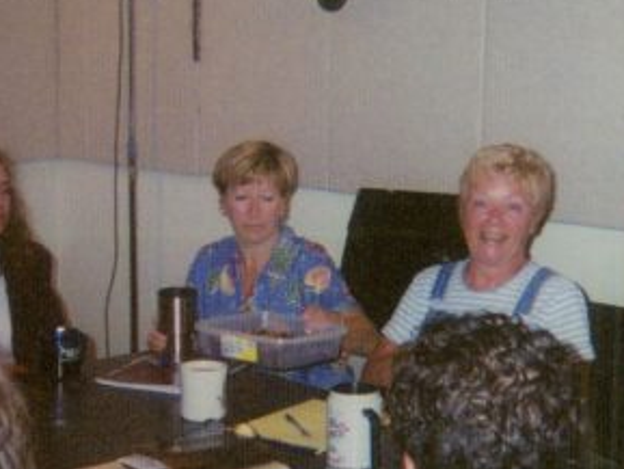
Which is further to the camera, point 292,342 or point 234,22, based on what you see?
point 234,22

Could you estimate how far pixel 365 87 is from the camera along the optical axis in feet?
14.6

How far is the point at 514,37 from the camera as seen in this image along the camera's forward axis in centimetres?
404

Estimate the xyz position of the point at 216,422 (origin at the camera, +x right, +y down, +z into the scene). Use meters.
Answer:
(-0.18, 0.35, 2.41)

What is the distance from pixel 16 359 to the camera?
3.43 meters

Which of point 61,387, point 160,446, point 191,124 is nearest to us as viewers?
point 160,446

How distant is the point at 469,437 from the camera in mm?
1367

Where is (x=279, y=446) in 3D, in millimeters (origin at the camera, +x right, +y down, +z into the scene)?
(-57, 371, 2265)

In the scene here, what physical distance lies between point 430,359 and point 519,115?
9.06ft

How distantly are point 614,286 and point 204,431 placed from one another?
196cm

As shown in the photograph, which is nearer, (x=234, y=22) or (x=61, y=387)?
(x=61, y=387)

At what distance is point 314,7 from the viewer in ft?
15.0

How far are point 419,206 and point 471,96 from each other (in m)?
0.45

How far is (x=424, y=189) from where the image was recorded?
170 inches

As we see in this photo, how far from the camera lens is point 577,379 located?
1.46 metres

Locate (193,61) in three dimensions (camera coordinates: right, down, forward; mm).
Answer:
(-466, -677, 4964)

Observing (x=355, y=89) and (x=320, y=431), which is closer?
(x=320, y=431)

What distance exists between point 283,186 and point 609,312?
3.46 ft

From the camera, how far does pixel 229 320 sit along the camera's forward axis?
9.83ft

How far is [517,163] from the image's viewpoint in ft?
9.61

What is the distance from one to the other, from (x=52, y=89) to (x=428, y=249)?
7.25ft

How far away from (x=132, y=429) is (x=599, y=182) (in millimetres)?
2028

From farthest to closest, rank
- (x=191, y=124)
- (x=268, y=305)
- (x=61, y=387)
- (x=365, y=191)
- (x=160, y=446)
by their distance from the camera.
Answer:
(x=191, y=124), (x=365, y=191), (x=268, y=305), (x=61, y=387), (x=160, y=446)
